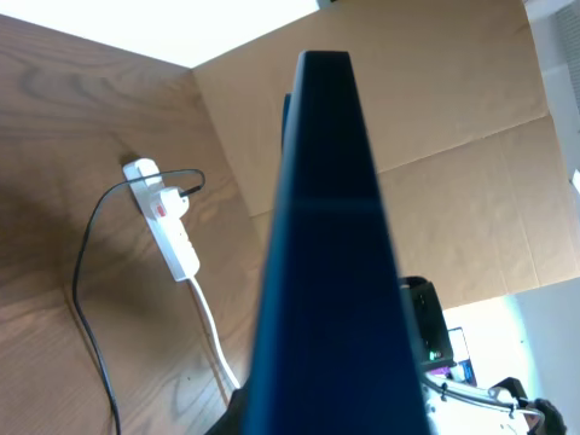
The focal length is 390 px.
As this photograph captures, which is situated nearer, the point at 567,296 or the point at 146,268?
the point at 146,268

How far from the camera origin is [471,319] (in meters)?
3.251

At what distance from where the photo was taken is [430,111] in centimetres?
89.6

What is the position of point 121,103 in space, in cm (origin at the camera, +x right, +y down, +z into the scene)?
(-28.5, -19.4, 68.8)

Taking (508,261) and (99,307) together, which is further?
(508,261)

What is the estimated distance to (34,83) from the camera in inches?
20.43

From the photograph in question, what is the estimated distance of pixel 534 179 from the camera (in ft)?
2.860

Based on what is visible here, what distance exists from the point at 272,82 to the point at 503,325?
3158 mm

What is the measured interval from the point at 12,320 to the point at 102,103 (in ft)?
1.218

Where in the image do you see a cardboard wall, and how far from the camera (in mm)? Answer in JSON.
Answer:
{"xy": [448, 157], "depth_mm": 909}

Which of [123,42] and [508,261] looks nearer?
[123,42]

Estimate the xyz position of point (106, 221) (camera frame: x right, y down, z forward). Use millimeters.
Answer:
(-252, 6, 563)

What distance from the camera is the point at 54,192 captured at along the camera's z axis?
1.623ft

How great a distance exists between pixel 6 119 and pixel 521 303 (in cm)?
365.6

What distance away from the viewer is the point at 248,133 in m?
1.020

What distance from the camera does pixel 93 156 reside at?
58.0 centimetres

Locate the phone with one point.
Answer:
(328, 242)

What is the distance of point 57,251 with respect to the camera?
46.8 cm

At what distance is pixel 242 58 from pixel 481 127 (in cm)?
59.7
